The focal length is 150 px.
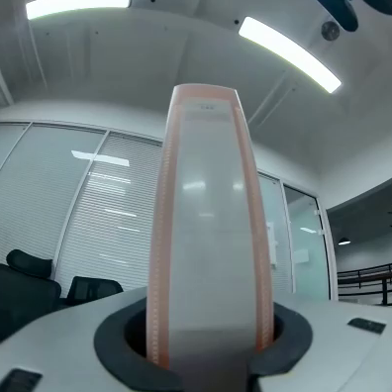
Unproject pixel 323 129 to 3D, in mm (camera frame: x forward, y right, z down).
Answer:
(2215, 2419, -1336)

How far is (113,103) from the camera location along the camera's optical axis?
1560mm

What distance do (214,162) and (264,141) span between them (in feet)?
7.90

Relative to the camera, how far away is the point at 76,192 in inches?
40.78

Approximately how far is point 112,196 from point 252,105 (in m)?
2.35

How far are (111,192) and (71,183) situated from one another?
1.207 feet

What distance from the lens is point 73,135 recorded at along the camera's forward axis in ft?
4.11

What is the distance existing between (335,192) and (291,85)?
182.4 cm

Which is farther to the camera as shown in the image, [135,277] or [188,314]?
[135,277]

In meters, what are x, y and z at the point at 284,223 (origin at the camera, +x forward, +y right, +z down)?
(1.572, 1.041, 0.307)

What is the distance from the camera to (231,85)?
1.94 m

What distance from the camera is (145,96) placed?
1.76 meters

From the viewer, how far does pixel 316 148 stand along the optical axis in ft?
8.16

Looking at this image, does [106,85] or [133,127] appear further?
[106,85]

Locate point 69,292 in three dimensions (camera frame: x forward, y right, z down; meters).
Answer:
(0.543, -0.661, 0.482)

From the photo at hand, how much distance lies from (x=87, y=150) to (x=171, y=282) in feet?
5.33

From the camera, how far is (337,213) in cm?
198.1

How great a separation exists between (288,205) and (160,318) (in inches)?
84.20

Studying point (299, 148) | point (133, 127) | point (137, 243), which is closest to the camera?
point (137, 243)

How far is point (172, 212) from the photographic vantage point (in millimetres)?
76

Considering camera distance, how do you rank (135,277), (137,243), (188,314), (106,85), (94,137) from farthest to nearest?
1. (106,85)
2. (94,137)
3. (137,243)
4. (135,277)
5. (188,314)

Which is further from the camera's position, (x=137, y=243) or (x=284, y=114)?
(x=284, y=114)

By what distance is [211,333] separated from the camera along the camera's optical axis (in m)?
0.05
